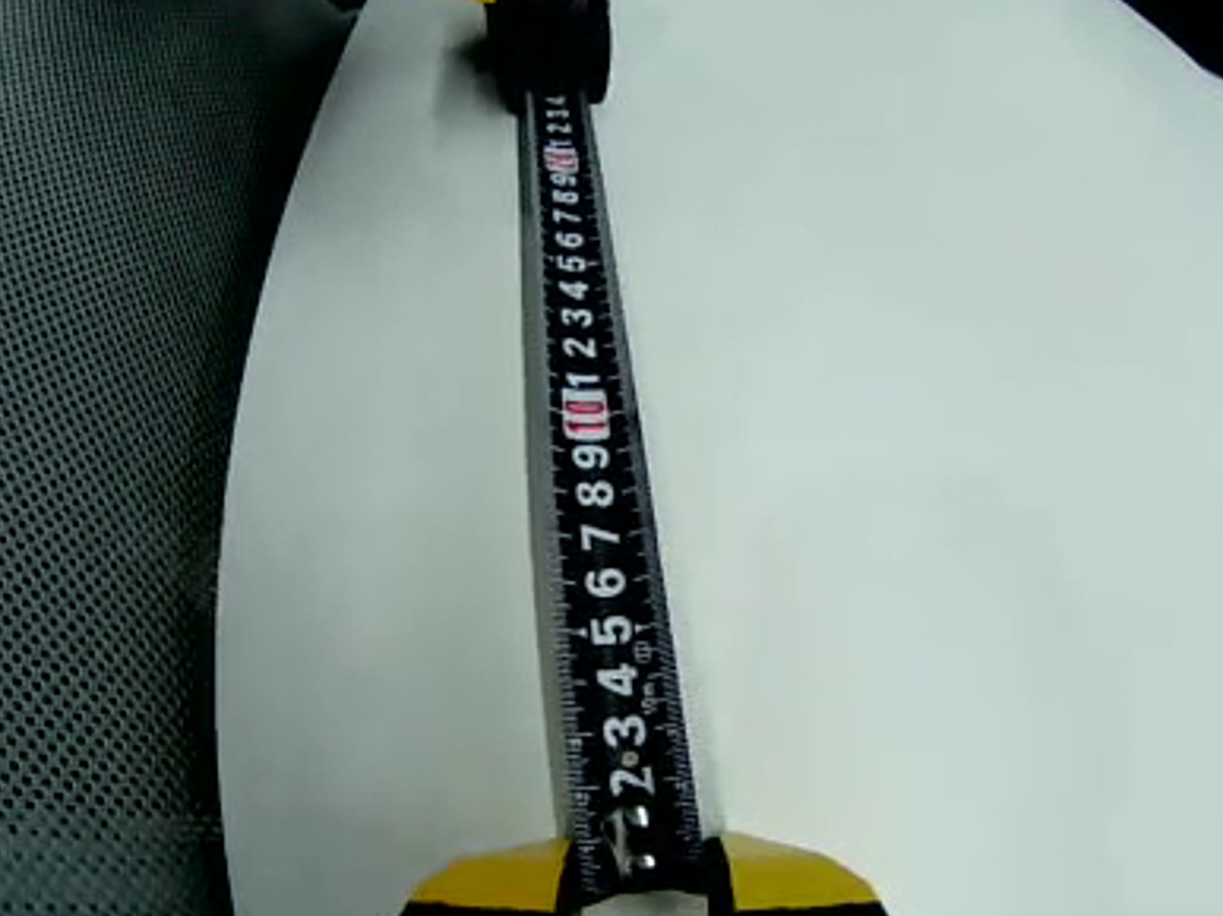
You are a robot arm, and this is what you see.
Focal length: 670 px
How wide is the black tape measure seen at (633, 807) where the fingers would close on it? The real width of the black tape measure seen at (633, 807) is roughly 23 mm.
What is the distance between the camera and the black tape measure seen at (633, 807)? From the viewpoint of this photo, the black tape measure seen at (633, 807) is 118 mm away.
